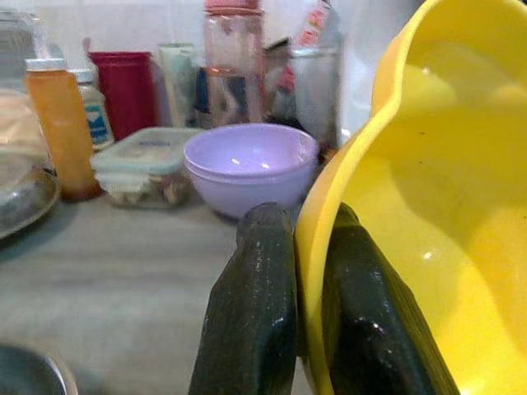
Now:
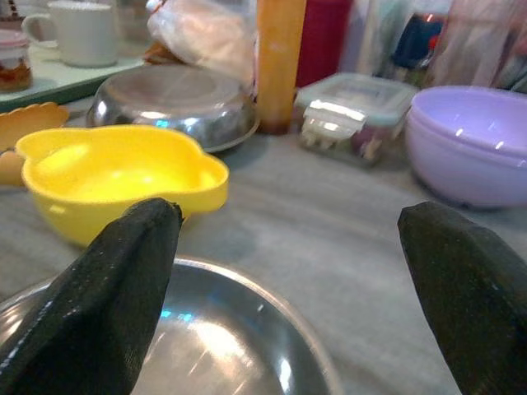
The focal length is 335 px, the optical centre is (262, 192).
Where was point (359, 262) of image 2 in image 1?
[147, 300]
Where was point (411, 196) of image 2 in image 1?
[208, 226]
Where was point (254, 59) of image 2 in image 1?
[42, 135]
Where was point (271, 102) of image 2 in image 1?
[74, 170]
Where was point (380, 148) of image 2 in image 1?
[178, 190]
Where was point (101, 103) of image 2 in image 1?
out of view
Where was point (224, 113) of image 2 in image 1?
[15, 194]
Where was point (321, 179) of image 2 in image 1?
[126, 232]
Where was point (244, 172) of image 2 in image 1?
[46, 246]
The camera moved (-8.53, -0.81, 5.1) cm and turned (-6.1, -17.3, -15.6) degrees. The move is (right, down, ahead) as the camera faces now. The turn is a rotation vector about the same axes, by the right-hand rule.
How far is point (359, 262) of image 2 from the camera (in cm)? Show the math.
Match in image 1: (147, 300)
Lens distortion: small
Corrected for the turn = (147, 300) rotated by (6.1, 17.3, 15.6) degrees = (235, 238)
Disparity in x = 235 - 359 = -124 px
Pixels from centre = 235 - 262 = -27 px
Depth = (focal length · move right - pixels from centre · move ahead) / disparity = (335 · (-8.53) - (-27) · 5.1) / (-124) = (-2857.55 - (-137.7)) / (-124) = -2719.85 / (-124) = 21.9 cm
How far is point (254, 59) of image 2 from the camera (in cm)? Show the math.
Match in image 1: (42, 135)
Lens distortion: small
Corrected for the turn = (42, 135) rotated by (6.1, 17.3, 15.6) degrees = (185, 68)
Disparity in x = 185 - 254 = -69 px
Pixels from centre = 185 - 262 = -77 px
Depth = (focal length · move right - pixels from centre · move ahead) / disparity = (335 · (-8.53) - (-77) · 5.1) / (-69) = (-2857.55 - (-392.7)) / (-69) = -2464.85 / (-69) = 35.7 cm
